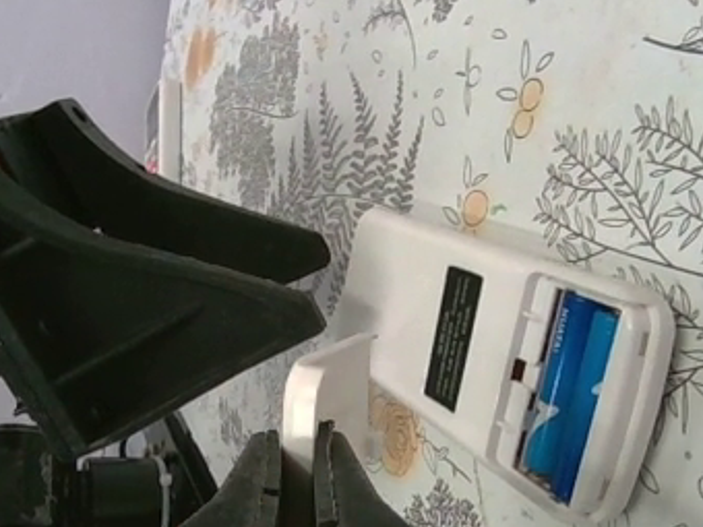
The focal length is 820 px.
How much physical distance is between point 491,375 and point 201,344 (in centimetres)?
8.7

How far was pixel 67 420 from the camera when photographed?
0.742 feet

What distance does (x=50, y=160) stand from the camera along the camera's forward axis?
0.30 meters

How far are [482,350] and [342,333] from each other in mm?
81

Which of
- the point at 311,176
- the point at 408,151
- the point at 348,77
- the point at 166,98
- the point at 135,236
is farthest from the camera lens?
the point at 166,98

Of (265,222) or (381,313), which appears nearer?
(381,313)

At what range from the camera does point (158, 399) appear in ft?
0.79

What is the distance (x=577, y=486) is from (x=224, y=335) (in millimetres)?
111

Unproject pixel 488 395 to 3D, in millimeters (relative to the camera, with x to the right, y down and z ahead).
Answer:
(34, 33, 200)

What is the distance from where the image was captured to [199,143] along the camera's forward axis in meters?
0.56

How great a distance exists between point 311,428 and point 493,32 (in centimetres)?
16.0

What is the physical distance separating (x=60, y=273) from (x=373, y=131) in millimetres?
137

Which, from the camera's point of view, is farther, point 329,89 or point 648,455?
point 329,89

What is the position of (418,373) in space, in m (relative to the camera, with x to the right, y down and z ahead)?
(0.019, 0.031, 0.231)

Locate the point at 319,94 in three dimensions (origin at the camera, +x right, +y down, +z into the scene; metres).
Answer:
(-0.015, -0.074, 0.370)

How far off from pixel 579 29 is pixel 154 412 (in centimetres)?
15.7

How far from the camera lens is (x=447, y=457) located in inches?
9.67

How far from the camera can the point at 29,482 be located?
44.0 centimetres

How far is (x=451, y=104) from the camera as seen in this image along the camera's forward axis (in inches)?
10.54

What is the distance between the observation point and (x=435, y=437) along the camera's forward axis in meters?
0.25

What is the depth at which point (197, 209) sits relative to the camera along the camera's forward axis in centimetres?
31.0

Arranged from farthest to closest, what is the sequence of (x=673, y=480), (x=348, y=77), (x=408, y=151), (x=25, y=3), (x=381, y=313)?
(x=25, y=3) → (x=348, y=77) → (x=408, y=151) → (x=381, y=313) → (x=673, y=480)

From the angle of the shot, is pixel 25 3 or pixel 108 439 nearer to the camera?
pixel 108 439
